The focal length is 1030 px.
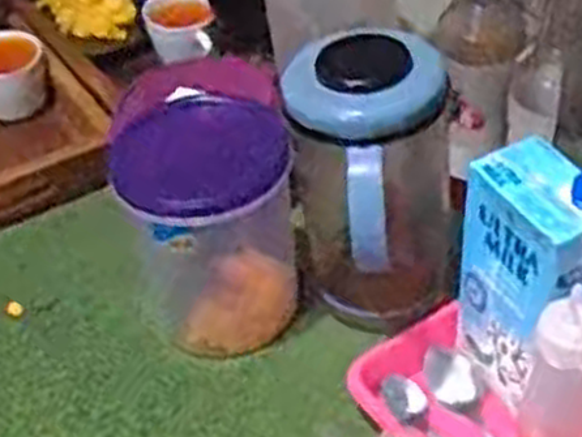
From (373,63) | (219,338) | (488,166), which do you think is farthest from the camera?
(219,338)

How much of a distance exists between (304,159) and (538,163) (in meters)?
0.186

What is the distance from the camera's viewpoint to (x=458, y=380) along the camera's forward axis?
77.1 cm

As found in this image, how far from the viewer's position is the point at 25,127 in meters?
1.079

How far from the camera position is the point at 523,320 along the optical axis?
27.84 inches

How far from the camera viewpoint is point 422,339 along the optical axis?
2.606ft

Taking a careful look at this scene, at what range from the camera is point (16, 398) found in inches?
32.63

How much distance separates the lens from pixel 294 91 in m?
0.784

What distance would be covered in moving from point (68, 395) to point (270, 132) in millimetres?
266

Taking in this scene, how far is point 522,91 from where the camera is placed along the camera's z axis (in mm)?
814

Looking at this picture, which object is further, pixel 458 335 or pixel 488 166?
pixel 458 335

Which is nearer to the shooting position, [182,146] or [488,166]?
[488,166]

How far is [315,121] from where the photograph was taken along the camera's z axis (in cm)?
76.3

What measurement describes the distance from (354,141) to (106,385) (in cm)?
29.2

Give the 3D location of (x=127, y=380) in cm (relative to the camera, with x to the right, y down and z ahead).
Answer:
(-13.3, 13.1, 84.1)

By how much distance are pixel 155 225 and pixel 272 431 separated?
0.589 ft

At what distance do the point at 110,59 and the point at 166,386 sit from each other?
495 mm

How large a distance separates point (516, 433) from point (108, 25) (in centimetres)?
73.4

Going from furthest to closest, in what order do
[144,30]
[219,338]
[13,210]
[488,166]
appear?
[144,30], [13,210], [219,338], [488,166]

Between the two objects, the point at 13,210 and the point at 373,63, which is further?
the point at 13,210

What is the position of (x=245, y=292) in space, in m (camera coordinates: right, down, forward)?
(-0.039, 0.064, 0.890)

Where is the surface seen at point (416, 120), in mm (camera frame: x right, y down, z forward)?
(90, -70, 735)

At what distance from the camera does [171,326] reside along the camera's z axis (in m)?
0.881
